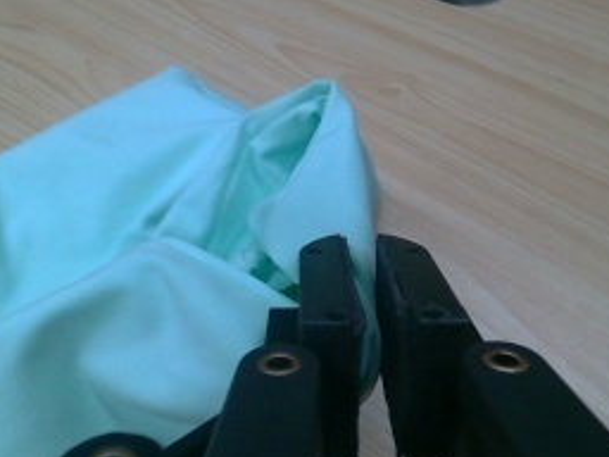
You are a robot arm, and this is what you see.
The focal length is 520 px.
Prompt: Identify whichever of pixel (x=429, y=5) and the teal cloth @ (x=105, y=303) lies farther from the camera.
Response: pixel (x=429, y=5)

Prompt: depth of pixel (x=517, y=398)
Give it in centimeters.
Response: 6.2

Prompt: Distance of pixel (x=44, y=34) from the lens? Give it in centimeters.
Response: 26.9

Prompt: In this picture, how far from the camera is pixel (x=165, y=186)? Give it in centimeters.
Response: 18.0

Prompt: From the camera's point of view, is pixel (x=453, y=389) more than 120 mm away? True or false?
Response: false

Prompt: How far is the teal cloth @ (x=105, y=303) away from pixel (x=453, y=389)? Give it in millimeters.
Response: 78

